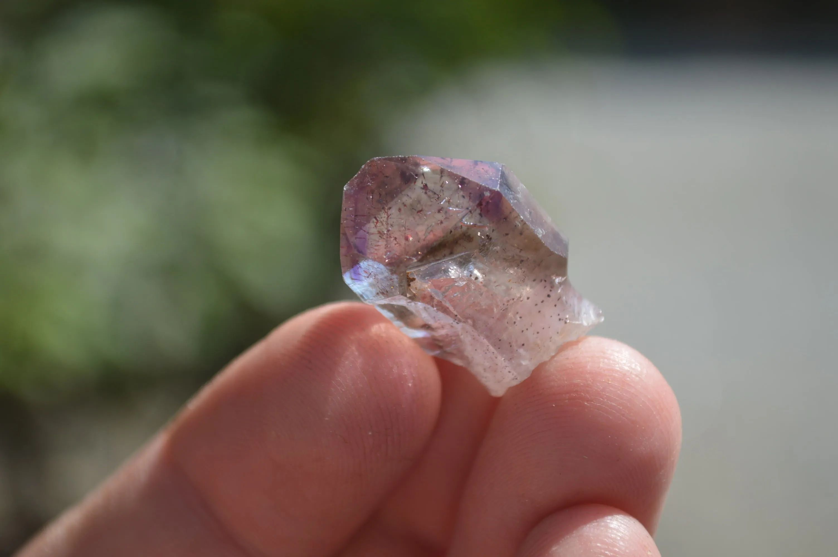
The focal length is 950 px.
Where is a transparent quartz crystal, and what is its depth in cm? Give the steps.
Position in the image: (461, 264)
Endpoints: (355, 177), (561, 342)
Apparent size = √((561 - 355)² + (342 - 177)²) = 264 px
Real size ≈ 2.2 cm
Depth = focal length × real size / apparent size = 950 × 2.2 / 264 = 7.9 cm
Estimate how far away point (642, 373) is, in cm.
7.7
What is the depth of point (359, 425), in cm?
7.8
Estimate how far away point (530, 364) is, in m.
0.079
